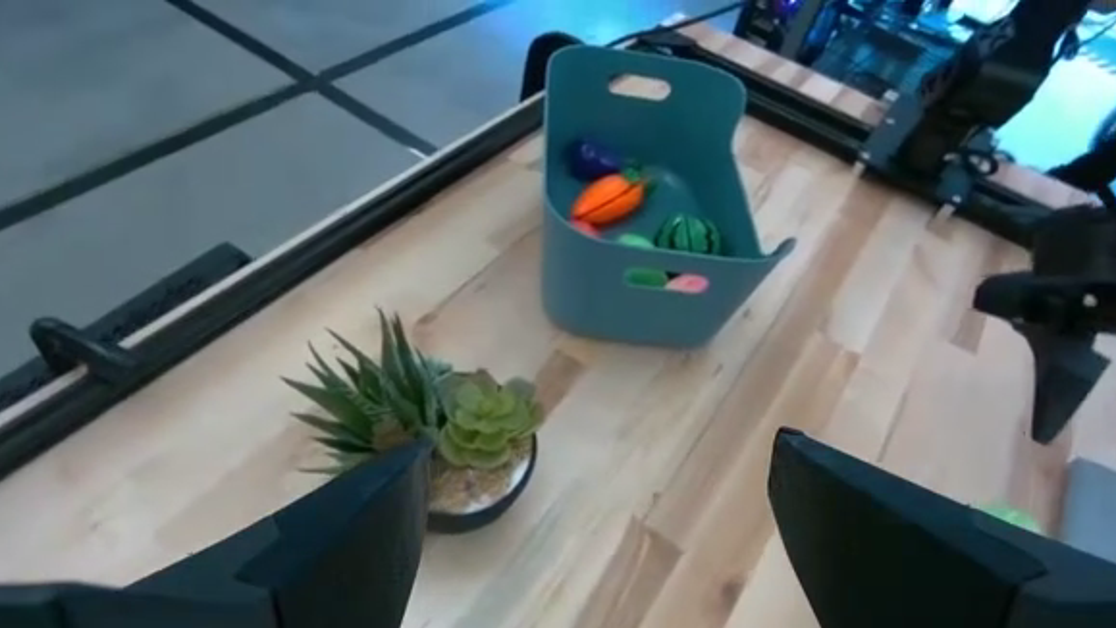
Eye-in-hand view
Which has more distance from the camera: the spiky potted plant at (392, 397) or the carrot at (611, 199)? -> The carrot lies farther out.
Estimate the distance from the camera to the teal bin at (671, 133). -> I'd say 24.8 inches.
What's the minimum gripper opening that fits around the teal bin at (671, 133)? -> I'd put it at 7.4 inches.
